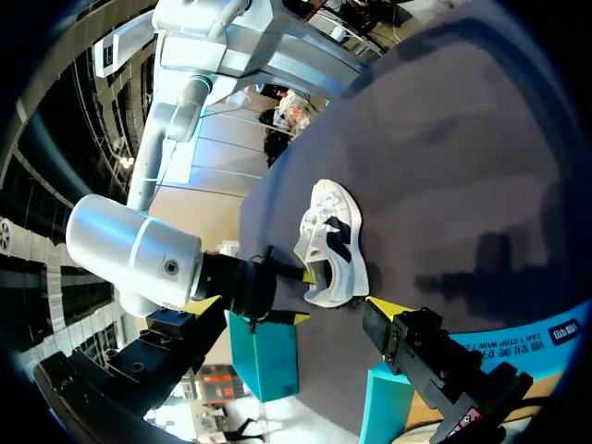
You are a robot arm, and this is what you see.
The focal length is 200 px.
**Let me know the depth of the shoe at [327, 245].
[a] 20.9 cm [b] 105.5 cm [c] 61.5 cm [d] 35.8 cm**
d

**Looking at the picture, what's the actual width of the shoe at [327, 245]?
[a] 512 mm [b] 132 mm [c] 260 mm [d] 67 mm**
b

